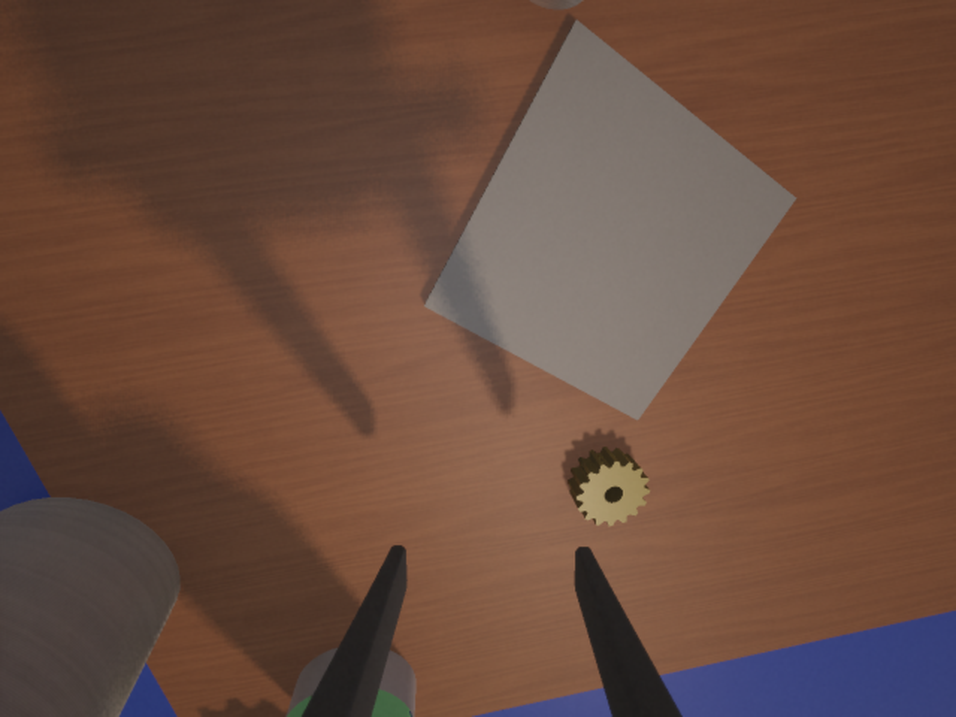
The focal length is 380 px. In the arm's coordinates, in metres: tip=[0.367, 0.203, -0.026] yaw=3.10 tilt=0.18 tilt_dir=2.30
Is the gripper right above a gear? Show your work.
Gear: pixel (602, 477)
Spot straight below the gripper: (476, 482)
Error right in the picture ≈ 0.043 m
Error up in the picture ≈ 0.005 m
Picture right, in the arm's axes = (cos(yaw), sin(yaw)) = (cos(3.10), sin(3.10)) = (-0.999, 0.042)
Picture up, in the arm's axes = (-sin(yaw), cos(yaw)) = (-0.042, -0.999)
Move = error right × picture right + error up × picture up = 0.043 × (-0.999, 0.042) + 0.005 × (-0.042, -0.999) = (-0.043, -0.003) m
Goal = tip + move = (0.367, 0.203) + (-0.043, -0.003) = (0.324, 0.200) m
Length of the move = √((-0.043)² + (-0.003)²) = 0.043 m
Lined up (within 0.02 m)? 0.043 ≥ 0.02, so no
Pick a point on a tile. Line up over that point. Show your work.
Tile: pixel (607, 230)
Spot straight below the gripper: (476, 482)
Error right in the picture ≈ 0.040 m
Error up in the picture ≈ 0.085 m
Picture right, in the arm's axes = (cos(yaw), sin(yaw)) = (cos(3.10), sin(3.10)) = (-0.999, 0.042)
Picture up, in the arm's axes = (-sin(yaw), cos(yaw)) = (-0.042, -0.999)
Move = error right × picture right + error up × picture up = 0.040 × (-0.999, 0.042) + 0.085 × (-0.042, -0.999) = (-0.044, -0.083) m
Goal = tip + move = (0.367, 0.203) + (-0.044, -0.083) = (0.323, 0.120) m
Length of the move = √((-0.044)² + (-0.083)²) = 0.094 m
Lined up before the move (within 0.02 m)? 0.094 ≥ 0.02, so no
